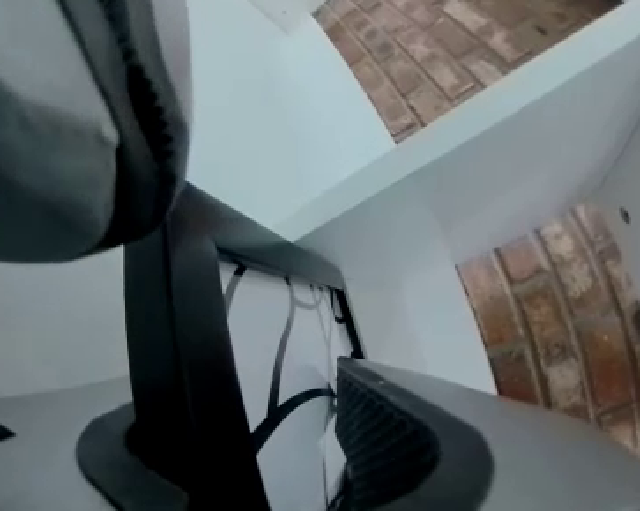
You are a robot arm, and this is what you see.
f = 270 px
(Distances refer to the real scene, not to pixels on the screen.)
[request] How far off is the point at <487, 6> from the point at <367, 224>?
[reply] 57.8 cm
[request] Which has the lower depth value, the point at <367, 224> or the point at <519, 127>?
[reply] the point at <519, 127>
[request] How far off is the point at <362, 4> from whoever took this picture?
[reply] 53.6 cm
[request] Find the depth of the point at <415, 46>.
[reply] 43.6 cm
[request] What is the distance between the camera and the point at <505, 383>?
[reply] 29.7 cm
